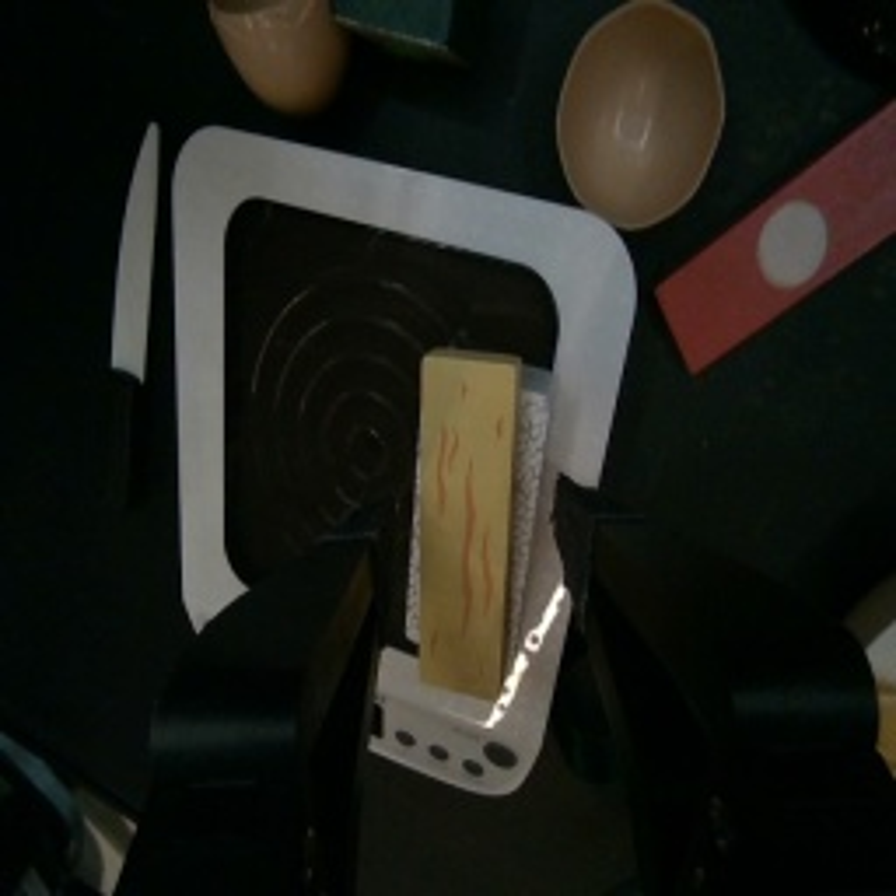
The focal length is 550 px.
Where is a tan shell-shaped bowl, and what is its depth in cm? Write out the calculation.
Location: (642, 99)
Endpoints: (566, 89), (715, 139)
Size in pixels = sqrt((715 - 566)**2 + (139 - 89)**2) = 157 px
True size ~ 4.2 cm
Distance = focal length * true size / size in pixels = 550 * 4.2 / 157 = 14.7 cm
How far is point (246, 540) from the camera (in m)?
0.219
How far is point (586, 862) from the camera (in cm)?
23.7
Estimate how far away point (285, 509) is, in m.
0.212
